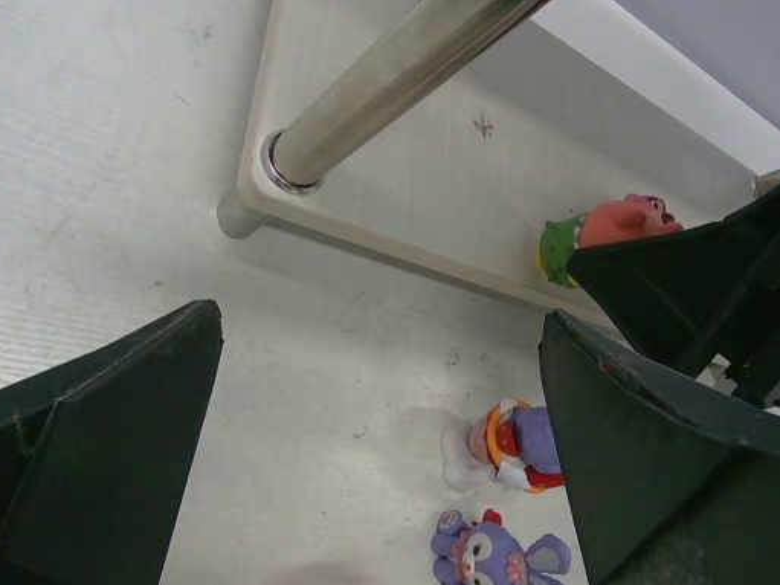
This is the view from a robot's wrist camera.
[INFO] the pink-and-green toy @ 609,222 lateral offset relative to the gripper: 10.4 cm to the right
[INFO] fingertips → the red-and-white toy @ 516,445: 18.7 cm
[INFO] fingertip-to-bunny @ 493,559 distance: 19.0 cm
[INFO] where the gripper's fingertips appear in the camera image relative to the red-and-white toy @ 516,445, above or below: above
